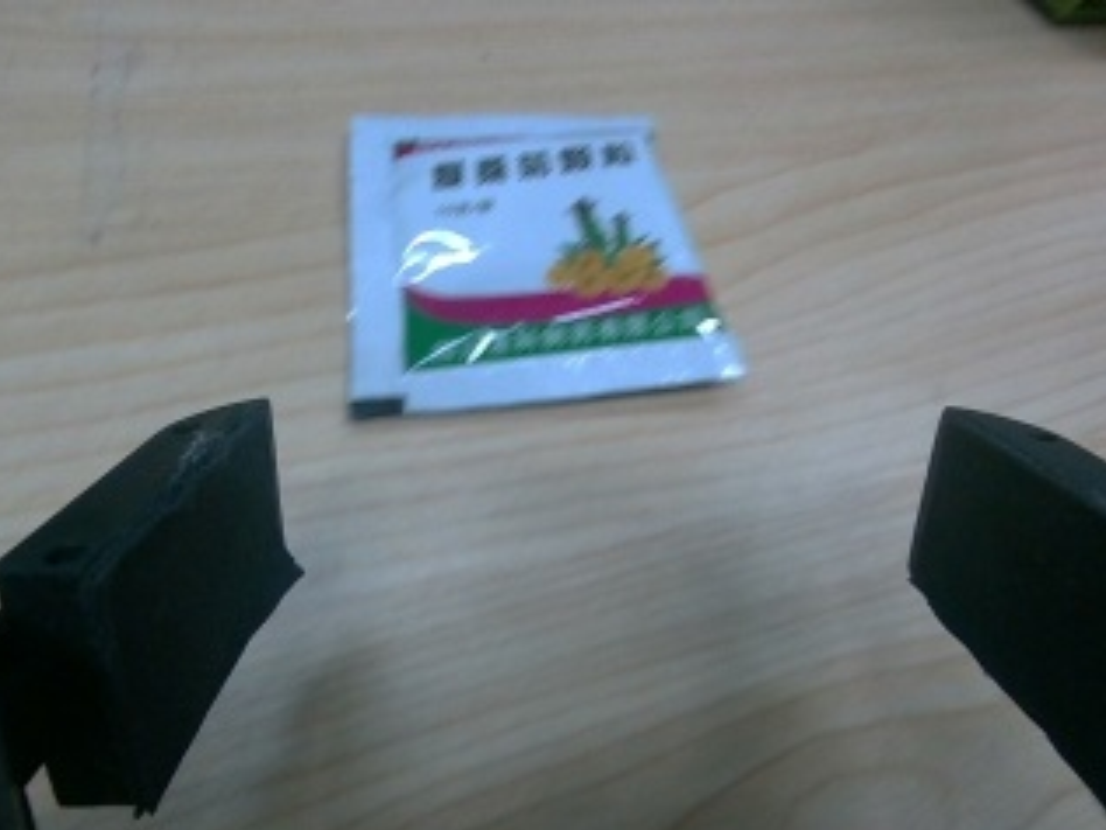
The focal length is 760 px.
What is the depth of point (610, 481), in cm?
13.1
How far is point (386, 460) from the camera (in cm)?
13.1
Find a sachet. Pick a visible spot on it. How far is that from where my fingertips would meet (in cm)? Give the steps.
Where the fingertips would meet: pixel (593, 471), depth ≈ 11.4 cm
Sachet: pixel (530, 264), depth ≈ 14.8 cm
Ahead = object depth - fingertip depth = 14.8 - 11.4 = 3.4 cm
Right of the fingertips ≈ -0.9 cm
Down from the fingertips ≈ -3.8 cm
Total distance = sqrt(ahead^2 + right^2 + down^2) = sqrt(3.4^2 + (-0.9)^2 + (-3.8)^2) = 5.2 cm
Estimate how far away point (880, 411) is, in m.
0.14
